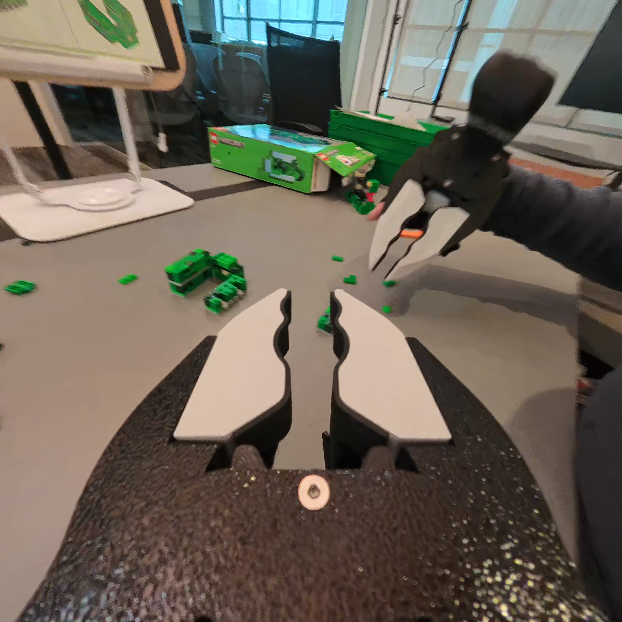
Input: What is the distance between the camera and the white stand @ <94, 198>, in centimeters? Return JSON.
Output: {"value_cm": 39.6}
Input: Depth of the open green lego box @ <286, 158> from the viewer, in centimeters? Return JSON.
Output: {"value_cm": 53.0}
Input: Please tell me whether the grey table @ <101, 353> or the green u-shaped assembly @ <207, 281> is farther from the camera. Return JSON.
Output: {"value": "green u-shaped assembly"}
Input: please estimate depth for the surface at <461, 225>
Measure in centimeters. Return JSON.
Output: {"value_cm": 24.4}
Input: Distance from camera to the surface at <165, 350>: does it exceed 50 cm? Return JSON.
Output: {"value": false}
